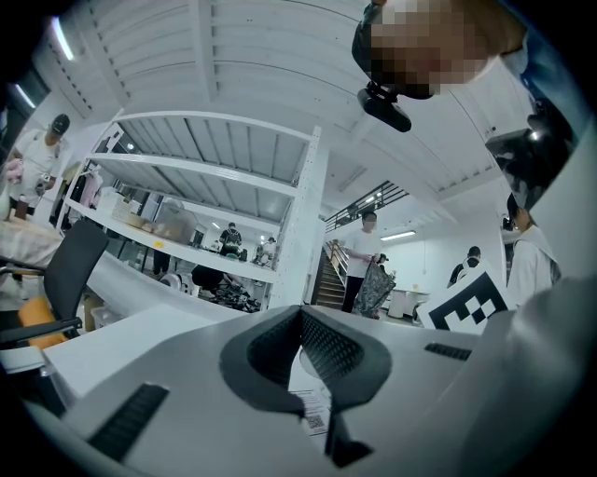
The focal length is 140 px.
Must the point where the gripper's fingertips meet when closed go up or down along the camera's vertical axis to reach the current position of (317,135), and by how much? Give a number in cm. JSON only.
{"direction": "up", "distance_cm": 70.9}

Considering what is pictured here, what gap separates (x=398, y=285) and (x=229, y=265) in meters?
4.36

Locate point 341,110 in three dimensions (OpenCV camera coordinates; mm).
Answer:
(494, -1476, 1252)

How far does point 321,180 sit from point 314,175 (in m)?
0.07

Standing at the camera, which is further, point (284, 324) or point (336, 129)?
point (336, 129)

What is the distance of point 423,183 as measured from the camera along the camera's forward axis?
1830mm

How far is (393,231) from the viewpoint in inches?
149.15

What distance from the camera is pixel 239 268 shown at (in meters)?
0.54

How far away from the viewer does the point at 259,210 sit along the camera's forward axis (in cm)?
104.2

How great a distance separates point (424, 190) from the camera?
1.87m

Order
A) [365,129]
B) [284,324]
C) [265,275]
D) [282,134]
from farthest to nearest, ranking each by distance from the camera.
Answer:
[365,129]
[282,134]
[265,275]
[284,324]

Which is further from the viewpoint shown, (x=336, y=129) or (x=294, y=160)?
(x=336, y=129)

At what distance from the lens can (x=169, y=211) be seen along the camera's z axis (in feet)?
2.47

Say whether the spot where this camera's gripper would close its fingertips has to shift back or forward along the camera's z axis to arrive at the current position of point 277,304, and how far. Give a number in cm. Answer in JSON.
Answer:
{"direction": "forward", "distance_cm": 44.5}

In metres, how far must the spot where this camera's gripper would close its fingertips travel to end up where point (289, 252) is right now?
0.50

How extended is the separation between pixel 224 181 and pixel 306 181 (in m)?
0.46

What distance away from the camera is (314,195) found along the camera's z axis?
1.18 m

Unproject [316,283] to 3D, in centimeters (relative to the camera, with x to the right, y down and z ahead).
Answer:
(39.5, 101.6, 303.6)

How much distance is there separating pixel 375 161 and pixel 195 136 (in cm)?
205.4

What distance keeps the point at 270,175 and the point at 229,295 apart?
5.903ft

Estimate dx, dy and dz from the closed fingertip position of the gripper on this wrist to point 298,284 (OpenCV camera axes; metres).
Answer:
(-0.008, 0.292, 0.905)

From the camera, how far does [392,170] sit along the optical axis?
1.71m

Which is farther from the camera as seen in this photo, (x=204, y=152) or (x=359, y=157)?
(x=359, y=157)

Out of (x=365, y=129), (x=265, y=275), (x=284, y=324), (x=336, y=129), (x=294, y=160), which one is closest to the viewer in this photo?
(x=284, y=324)

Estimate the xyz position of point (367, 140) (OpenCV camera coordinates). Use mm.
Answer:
(900, -1301, 1535)

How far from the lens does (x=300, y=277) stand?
40.50 inches

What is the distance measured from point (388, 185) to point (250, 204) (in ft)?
12.81
